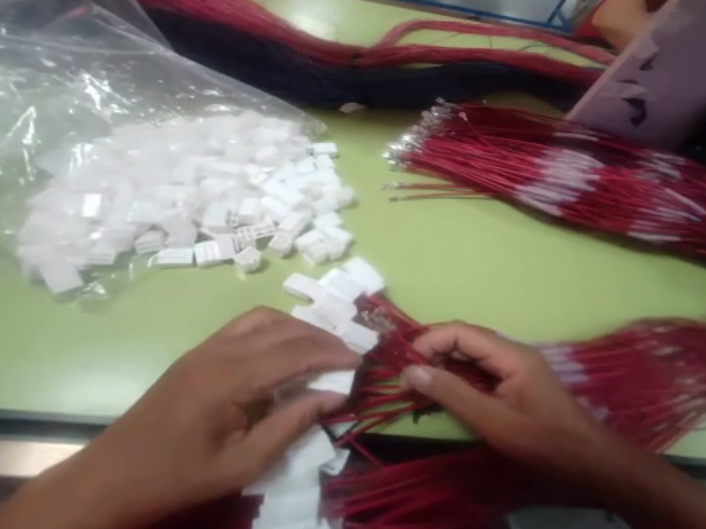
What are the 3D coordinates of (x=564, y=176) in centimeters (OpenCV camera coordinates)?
(21.5, -11.9, 40.2)

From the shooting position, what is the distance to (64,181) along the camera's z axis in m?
0.390

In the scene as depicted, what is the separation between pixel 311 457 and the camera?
0.279m

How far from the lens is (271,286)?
1.266ft

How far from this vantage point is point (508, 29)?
0.707 meters

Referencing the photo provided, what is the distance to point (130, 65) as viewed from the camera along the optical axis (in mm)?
368

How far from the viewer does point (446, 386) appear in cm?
27.5

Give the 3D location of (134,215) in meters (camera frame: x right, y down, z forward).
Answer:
(-0.181, -0.057, 0.366)

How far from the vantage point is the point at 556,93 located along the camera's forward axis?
590 mm

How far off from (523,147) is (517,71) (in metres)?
0.254

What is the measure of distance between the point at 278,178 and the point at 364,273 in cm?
15.1

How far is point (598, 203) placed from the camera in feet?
1.356

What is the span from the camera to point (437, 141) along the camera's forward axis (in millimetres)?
463

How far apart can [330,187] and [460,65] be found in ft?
1.250

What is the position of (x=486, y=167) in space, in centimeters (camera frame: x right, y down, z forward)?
(14.8, -14.4, 44.4)
